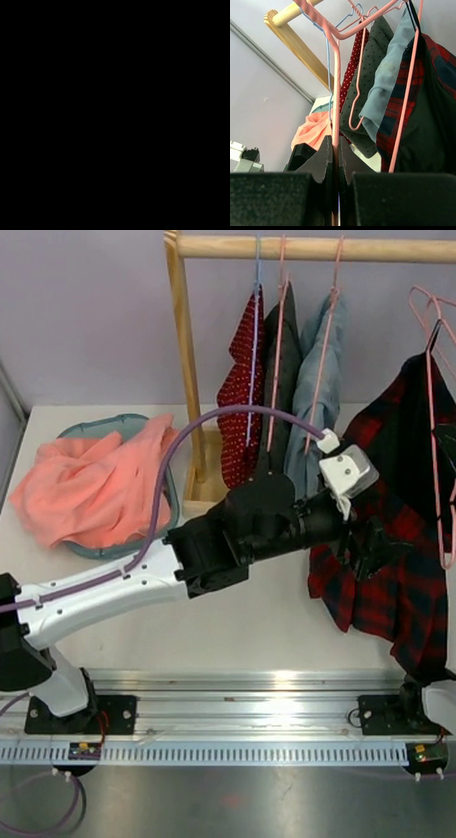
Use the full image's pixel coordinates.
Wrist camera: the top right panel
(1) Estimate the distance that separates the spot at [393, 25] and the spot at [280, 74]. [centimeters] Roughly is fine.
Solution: 71 cm
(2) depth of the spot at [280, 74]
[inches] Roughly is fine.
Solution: 42 in
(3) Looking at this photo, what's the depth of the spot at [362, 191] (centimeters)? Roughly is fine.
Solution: 3 cm
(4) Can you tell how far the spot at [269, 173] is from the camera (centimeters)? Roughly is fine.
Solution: 3 cm
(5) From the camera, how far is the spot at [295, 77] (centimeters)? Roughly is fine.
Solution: 110 cm
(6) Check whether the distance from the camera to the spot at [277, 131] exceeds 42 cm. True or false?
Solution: true
